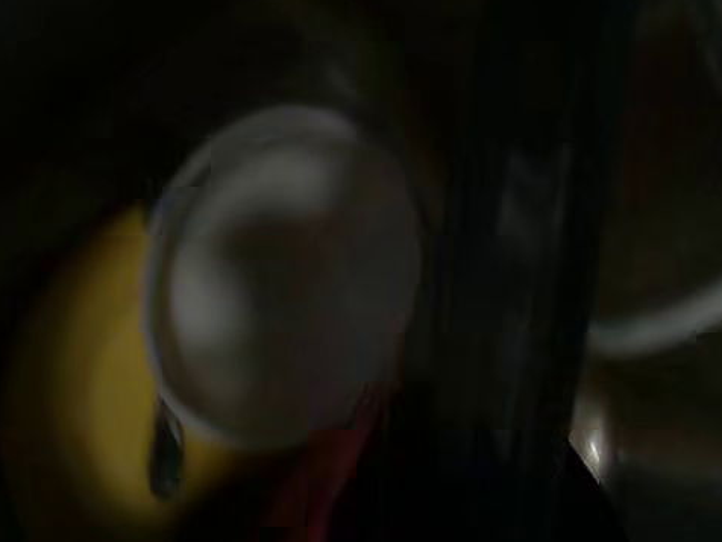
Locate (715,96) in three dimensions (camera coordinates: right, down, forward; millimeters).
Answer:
(151, -75, 255)

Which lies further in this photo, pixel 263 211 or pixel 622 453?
pixel 622 453

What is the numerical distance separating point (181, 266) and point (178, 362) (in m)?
0.04

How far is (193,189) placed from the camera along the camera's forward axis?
292 millimetres

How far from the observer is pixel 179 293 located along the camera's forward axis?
297 millimetres

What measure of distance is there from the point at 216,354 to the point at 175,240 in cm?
5.8

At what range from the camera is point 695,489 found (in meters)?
0.41

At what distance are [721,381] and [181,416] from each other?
32.1 centimetres

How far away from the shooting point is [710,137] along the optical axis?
26.7 centimetres

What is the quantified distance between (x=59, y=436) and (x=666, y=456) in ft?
1.27

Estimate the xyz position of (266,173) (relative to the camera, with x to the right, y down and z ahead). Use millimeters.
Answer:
(-44, -46, 297)

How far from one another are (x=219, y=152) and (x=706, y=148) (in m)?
0.22

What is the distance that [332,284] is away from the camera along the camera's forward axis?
0.31 metres

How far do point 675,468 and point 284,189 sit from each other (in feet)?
1.12

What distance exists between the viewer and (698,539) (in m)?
0.40

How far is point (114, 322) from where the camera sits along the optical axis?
0.29m

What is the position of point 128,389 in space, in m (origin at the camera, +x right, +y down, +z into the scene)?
(-0.108, 0.055, 0.294)

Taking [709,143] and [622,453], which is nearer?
[709,143]

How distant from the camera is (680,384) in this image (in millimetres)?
392

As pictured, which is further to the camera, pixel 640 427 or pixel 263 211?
pixel 640 427

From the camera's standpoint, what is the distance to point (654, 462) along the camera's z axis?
431 mm
